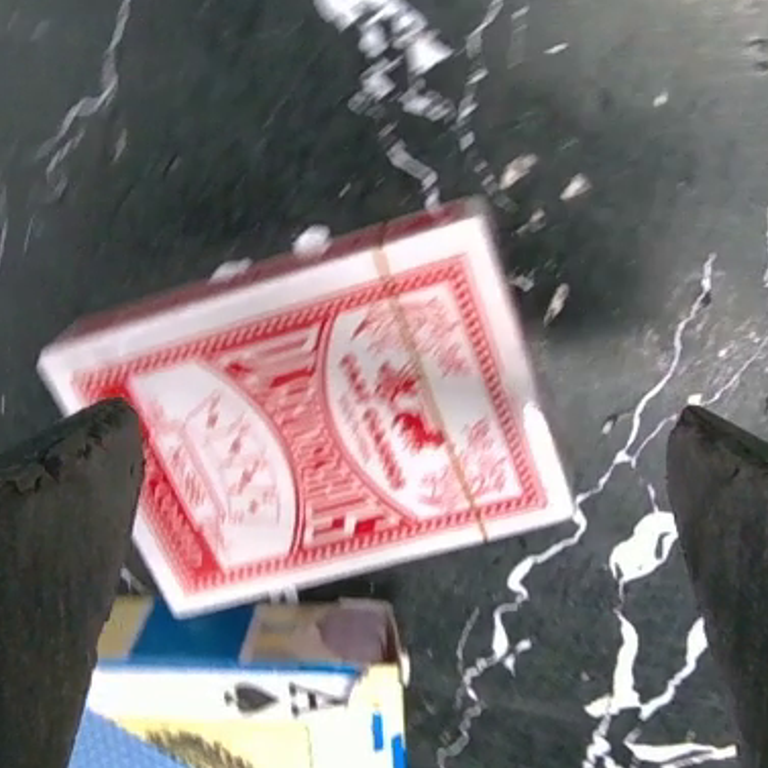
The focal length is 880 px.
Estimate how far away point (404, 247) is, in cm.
15.7
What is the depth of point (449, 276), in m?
0.16
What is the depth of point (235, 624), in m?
0.20
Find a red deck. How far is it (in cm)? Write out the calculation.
Position in the image: (322, 410)
Endpoints: (255, 265), (348, 576)
Apparent size = √((348 − 255)² + (576 − 265)²) = 325 px
Physical size ≈ 6.8 cm
Depth = focal length × physical size / apparent size = 880 × 6.8 / 325 = 18.4 cm
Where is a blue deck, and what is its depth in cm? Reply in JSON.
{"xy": [261, 716], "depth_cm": 19.7}
